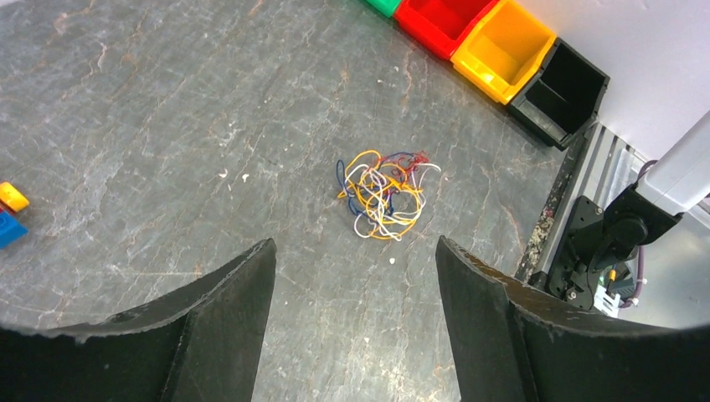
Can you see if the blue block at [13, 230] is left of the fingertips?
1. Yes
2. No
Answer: 1.
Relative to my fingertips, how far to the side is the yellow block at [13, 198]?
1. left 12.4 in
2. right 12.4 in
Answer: 1.
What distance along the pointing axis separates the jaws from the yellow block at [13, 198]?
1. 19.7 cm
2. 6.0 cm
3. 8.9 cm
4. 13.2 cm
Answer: 4.
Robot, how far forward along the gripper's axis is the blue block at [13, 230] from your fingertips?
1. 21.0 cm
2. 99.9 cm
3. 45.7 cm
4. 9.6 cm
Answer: 4.
